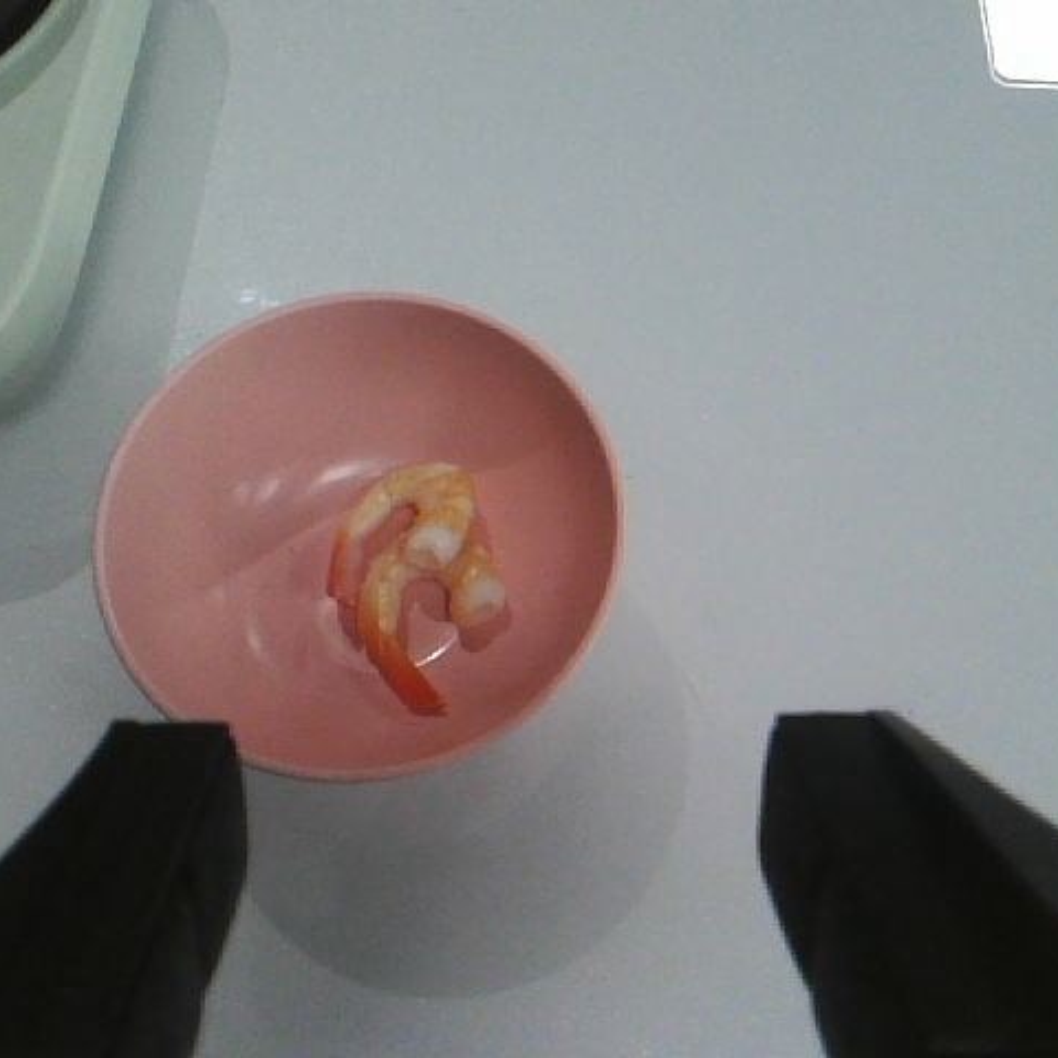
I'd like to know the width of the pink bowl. 133 mm
